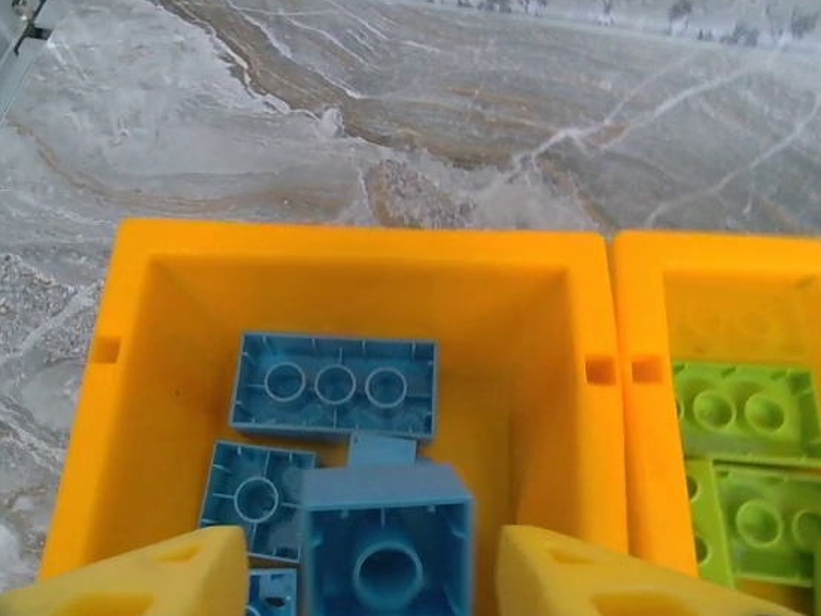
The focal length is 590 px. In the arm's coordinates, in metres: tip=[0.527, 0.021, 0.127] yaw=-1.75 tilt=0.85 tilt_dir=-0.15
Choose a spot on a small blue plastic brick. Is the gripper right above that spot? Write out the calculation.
Small blue plastic brick: pixel (312, 387)
Spot straight below the gripper: (385, 572)
Gap right in the picture ≈ -0.021 m
Gap up in the picture ≈ 0.054 m
Picture right, in the arm's axes = (cos(yaw), sin(yaw)) = (cos(-1.75), sin(-1.75)) = (-0.178, -0.984)
Picture up, in the arm's axes = (-sin(yaw), cos(yaw)) = (0.984, -0.178)
Move = gap right × picture right + gap up × picture up = -0.021 × (-0.178, -0.984) + 0.054 × (0.984, -0.178) = (0.057, 0.011) m
Goal = tip + move = (0.527, 0.021) + (0.057, 0.011) = (0.584, 0.032) m
Length of the move = √(0.057² + 0.011²) = 0.058 m
Lined up (within 0.02 m)? 0.058 ≥ 0.02, so no
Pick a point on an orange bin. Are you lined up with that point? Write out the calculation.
Orange bin: pixel (513, 305)
Spot straight below the gripper: (385, 572)
Gap right in the picture ≈ 0.036 m
Gap up in the picture ≈ 0.063 m
Picture right, in the arm's axes = (cos(yaw), sin(yaw)) = (cos(-1.75), sin(-1.75)) = (-0.178, -0.984)
Picture up, in the arm's axes = (-sin(yaw), cos(yaw)) = (0.984, -0.178)
Move = gap right × picture right + gap up × picture up = 0.036 × (-0.178, -0.984) + 0.063 × (0.984, -0.178) = (0.056, -0.047) m
Goal = tip + move = (0.527, 0.021) + (0.056, -0.047) = (0.583, -0.026) m
Length of the move = √(0.056² + (-0.047)²) = 0.073 m
Lined up (within 0.02 m)? 0.073 ≥ 0.02, so no
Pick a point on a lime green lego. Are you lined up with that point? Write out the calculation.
Lime green lego: pixel (754, 413)
Spot straight below the gripper: (385, 572)
Gap right in the picture ≈ 0.119 m
Gap up in the picture ≈ 0.046 m
Picture right, in the arm's axes = (cos(yaw), sin(yaw)) = (cos(-1.75), sin(-1.75)) = (-0.178, -0.984)
Picture up, in the arm's axes = (-sin(yaw), cos(yaw)) = (0.984, -0.178)
Move = gap right × picture right + gap up × picture up = 0.119 × (-0.178, -0.984) + 0.046 × (0.984, -0.178) = (0.024, -0.125) m
Goal = tip + move = (0.527, 0.021) + (0.024, -0.125) = (0.551, -0.104) m
Length of the move = √(0.024² + (-0.125)²) = 0.127 m
Lined up (within 0.02 m)? 0.127 ≥ 0.02, so no
